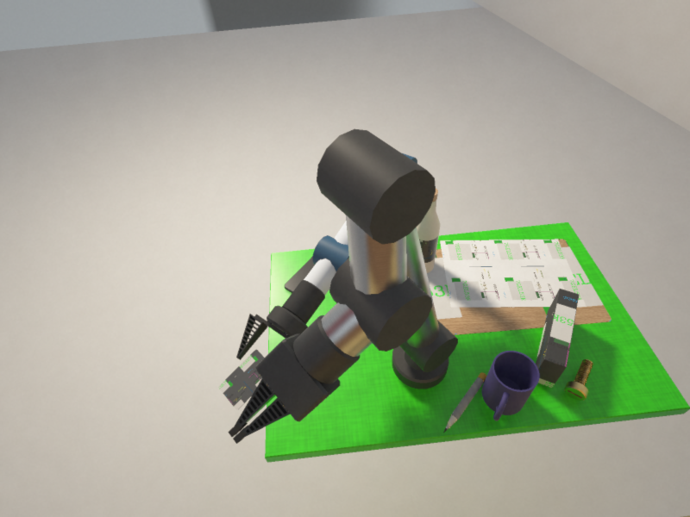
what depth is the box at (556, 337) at About 80.5cm from the camera.
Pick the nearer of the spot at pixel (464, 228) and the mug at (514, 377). the mug at (514, 377)
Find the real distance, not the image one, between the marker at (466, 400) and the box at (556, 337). Roughly 20.8cm.
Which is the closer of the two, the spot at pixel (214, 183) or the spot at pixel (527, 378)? Going with the spot at pixel (527, 378).
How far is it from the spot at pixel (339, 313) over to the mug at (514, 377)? Estimated: 49.2cm.
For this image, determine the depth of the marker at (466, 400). The marker at (466, 400) sits about 80.5cm away.
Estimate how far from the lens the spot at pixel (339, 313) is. The spot at pixel (339, 313) sits about 50.7cm away.
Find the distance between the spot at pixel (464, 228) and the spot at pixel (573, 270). About 141.8cm apart.
